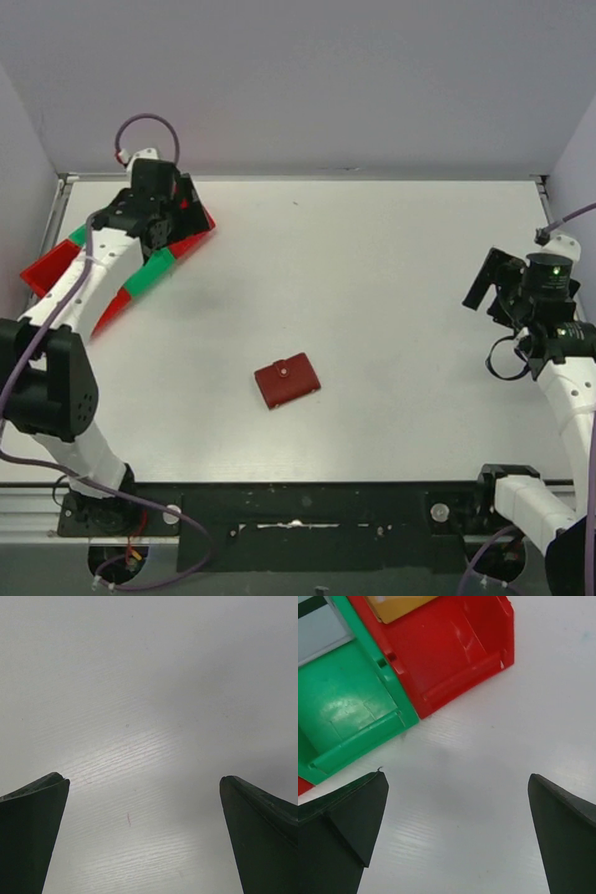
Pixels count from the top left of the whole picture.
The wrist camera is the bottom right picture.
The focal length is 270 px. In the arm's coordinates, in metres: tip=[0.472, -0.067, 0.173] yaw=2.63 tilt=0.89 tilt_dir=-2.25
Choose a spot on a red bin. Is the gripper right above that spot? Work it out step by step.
Red bin: at (458, 652)
Spot straight below the gripper: (434, 759)
Gap right in the image ≈ 0.027 m
Gap up in the image ≈ 0.123 m
Image right, in the arm's axes = (cos(yaw), sin(yaw)) = (cos(2.63), sin(2.63)) = (-0.872, 0.490)
Image up, in the arm's axes = (-sin(yaw), cos(yaw)) = (-0.490, -0.872)
Move = gap right * image right + gap up * image up = 0.027 * (-0.872, 0.490) + 0.123 * (-0.490, -0.872) = (-0.084, -0.094) m
New position = tip + move = (0.472, -0.067) + (-0.084, -0.094) = (0.388, -0.161) m
Distance to move = sqrt((-0.084)^2 + (-0.094)^2) = 0.126 m
Lined up (within 0.02 m)? 0.126 >= 0.02, so no
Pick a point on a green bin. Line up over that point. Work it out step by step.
Green bin: at (353, 713)
Spot straight below the gripper: (434, 759)
Gap right in the image ≈ -0.088 m
Gap up in the image ≈ 0.050 m
Image right, in the arm's axes = (cos(yaw), sin(yaw)) = (cos(2.63), sin(2.63)) = (-0.872, 0.490)
Image up, in the arm's axes = (-sin(yaw), cos(yaw)) = (-0.490, -0.872)
Move = gap right * image right + gap up * image up = -0.088 * (-0.872, 0.490) + 0.050 * (-0.490, -0.872) = (0.052, -0.087) m
New position = tip + move = (0.472, -0.067) + (0.052, -0.087) = (0.524, -0.154) m
Distance to move = sqrt(0.052^2 + (-0.087)^2) = 0.101 m
Already lined up (within 0.02 m)? 0.101 >= 0.02, so no
